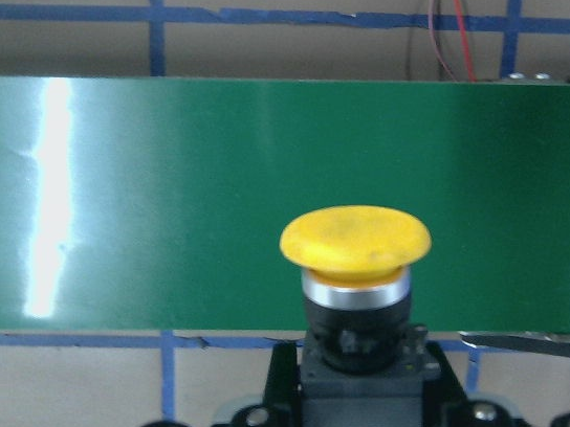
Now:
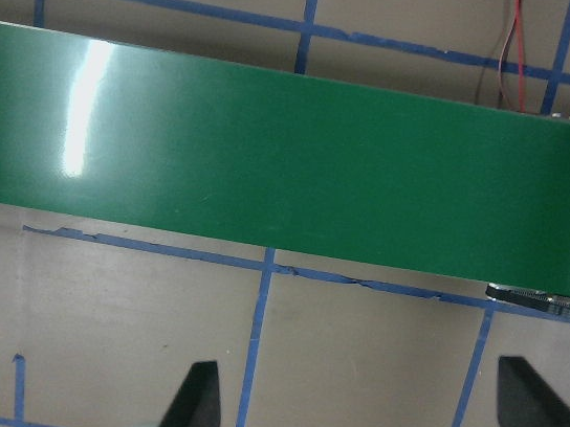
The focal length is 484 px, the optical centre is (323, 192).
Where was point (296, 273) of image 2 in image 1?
[206, 344]
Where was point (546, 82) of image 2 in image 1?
[501, 34]
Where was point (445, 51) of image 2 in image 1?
[353, 15]
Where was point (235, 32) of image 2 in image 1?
[59, 34]
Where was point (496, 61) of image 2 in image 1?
[424, 17]
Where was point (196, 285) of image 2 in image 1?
[78, 379]
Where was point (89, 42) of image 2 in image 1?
out of view
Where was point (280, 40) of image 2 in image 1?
[122, 34]
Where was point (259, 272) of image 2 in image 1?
[157, 351]
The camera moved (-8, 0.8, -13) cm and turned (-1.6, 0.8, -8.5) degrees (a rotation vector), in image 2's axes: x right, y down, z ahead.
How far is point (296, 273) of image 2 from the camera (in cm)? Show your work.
In image 1: (206, 344)
Lens distortion: small
Without the rotation = (206, 344) rotated by (1.6, -0.8, 8.5) degrees = (180, 311)
Disparity in x = 180 - 296 = -116 px
Pixels from centre = 180 - 323 = -143 px
Depth = (focal length * move right - pixels from centre * move ahead) / disparity = (484 * (-8) - (-143) * (-13)) / (-116) = (-3872 - 1859) / (-116) = -5731 / (-116) = 49.4 cm
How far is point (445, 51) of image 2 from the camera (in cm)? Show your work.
In image 1: (353, 15)
Lens distortion: small
Without the rotation = (353, 15) rotated by (1.6, -0.8, 8.5) degrees = (374, 6)
Disparity in x = 374 - 445 = -71 px
Pixels from centre = 374 - 323 = 51 px
Depth = (focal length * move right - pixels from centre * move ahead) / disparity = (484 * (-8) - 51 * (-13)) / (-71) = (-3872 - (-663)) / (-71) = -3209 / (-71) = 45.2 cm
